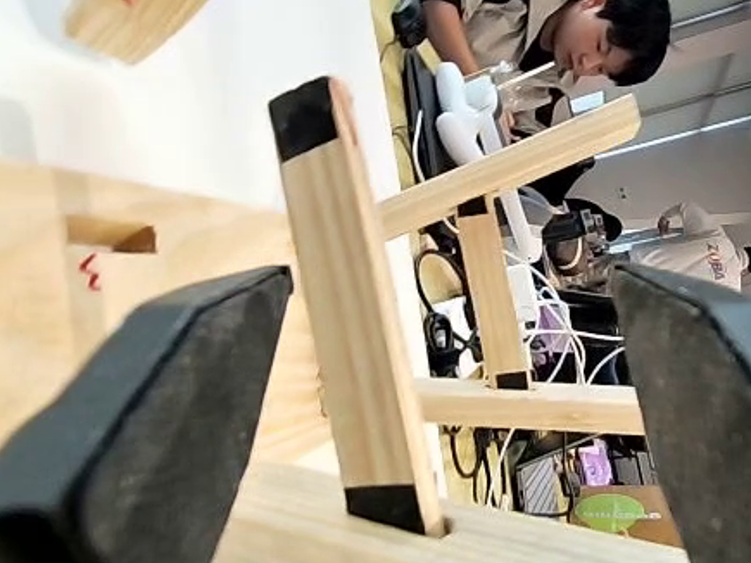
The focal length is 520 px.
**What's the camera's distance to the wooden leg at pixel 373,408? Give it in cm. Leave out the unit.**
13.4

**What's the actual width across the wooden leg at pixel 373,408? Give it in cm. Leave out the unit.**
2.4

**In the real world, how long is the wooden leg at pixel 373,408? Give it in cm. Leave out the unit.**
11.9

